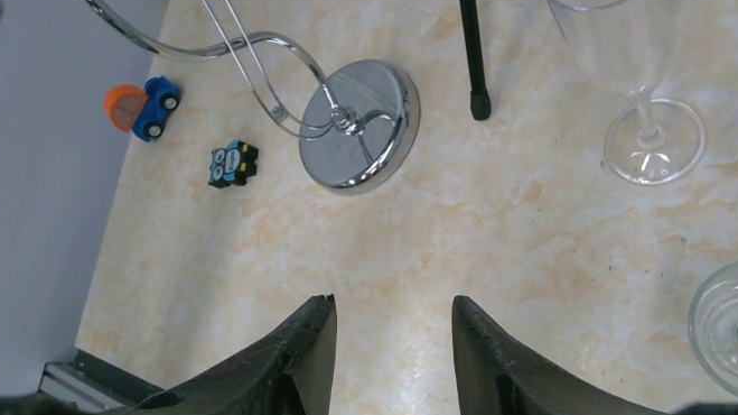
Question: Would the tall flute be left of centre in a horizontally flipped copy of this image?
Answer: Yes.

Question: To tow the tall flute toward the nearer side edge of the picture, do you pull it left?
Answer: No.

